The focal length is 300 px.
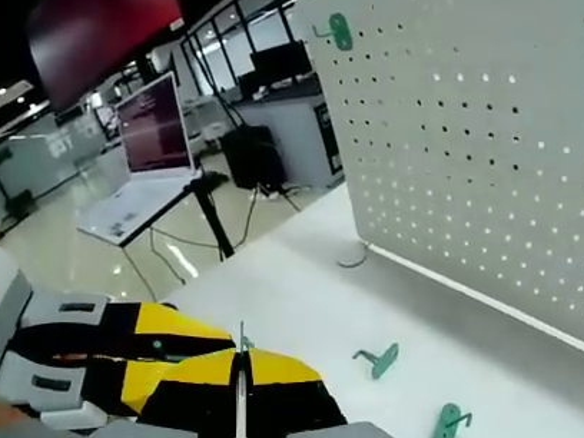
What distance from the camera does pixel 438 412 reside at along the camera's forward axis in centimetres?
22.4

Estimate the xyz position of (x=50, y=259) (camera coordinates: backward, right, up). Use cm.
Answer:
(-283.5, -293.3, -54.4)

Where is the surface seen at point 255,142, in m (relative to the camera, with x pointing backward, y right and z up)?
(-2.466, -0.296, 0.642)

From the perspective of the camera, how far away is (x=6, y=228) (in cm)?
401.6

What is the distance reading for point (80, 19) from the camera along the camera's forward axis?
1.449 feet

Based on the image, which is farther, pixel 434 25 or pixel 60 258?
pixel 60 258

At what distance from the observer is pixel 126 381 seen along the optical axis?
0.10 meters

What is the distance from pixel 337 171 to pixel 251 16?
3374 millimetres

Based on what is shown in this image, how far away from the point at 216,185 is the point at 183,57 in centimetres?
353.2

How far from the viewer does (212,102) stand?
14.821 ft

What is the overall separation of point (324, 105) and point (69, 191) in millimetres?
5116

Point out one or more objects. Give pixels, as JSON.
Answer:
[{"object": "white table", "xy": [580, 428]}]

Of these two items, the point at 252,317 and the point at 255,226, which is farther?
the point at 255,226

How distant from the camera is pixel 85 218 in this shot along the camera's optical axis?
70.4cm

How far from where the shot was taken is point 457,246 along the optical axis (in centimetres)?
32.1

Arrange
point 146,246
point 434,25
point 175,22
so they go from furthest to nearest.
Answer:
point 146,246, point 175,22, point 434,25

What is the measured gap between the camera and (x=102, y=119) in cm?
422.1

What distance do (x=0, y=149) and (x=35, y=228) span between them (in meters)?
1.83
